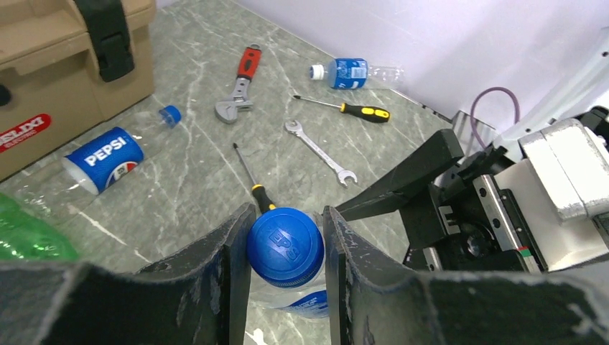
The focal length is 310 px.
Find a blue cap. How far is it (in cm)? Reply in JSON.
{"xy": [284, 236], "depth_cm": 12.1}
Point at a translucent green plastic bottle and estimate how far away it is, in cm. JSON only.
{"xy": [32, 241], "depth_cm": 32.5}
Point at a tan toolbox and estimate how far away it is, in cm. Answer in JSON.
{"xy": [77, 64], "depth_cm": 38.1}
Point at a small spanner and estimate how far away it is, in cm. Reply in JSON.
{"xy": [292, 125], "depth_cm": 58.0}
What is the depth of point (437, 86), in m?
0.728
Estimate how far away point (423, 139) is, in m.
0.651
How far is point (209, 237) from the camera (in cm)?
9.9
